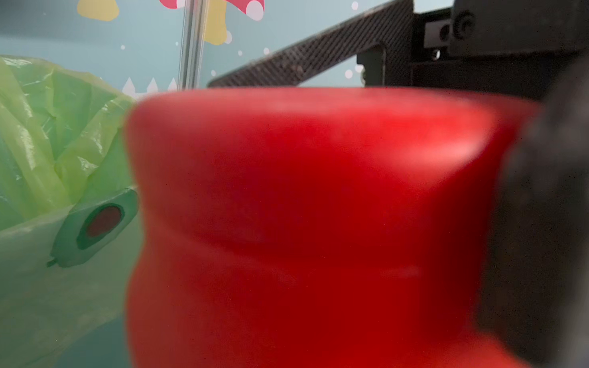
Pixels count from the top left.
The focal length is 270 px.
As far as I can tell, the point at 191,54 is 75.1 centimeters from the camera.
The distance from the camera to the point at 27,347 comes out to 15.4 centimeters.
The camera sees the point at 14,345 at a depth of 14.8 centimeters.
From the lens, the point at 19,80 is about 25.8 centimeters away.
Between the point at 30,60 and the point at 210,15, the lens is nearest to the point at 30,60.
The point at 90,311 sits 17.8 centimeters from the camera.
